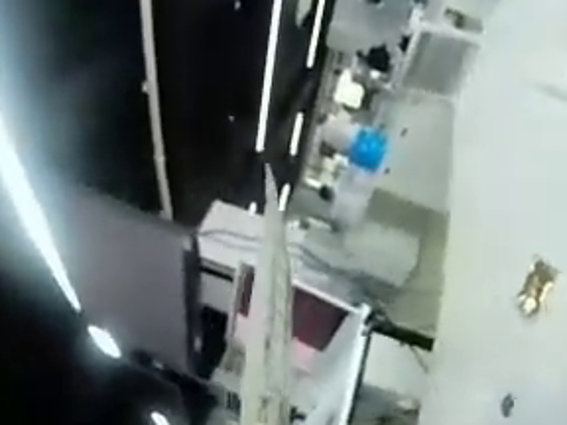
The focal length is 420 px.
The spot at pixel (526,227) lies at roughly 0.49 m from the camera.
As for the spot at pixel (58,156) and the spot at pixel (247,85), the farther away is the spot at pixel (247,85).
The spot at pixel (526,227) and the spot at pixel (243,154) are 5.06 m apart.
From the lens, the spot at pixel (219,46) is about 3.98 m away.
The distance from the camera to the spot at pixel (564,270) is 0.36 m.
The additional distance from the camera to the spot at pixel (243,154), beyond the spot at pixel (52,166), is 2.87 m.
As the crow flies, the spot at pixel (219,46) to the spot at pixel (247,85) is 0.89 m.
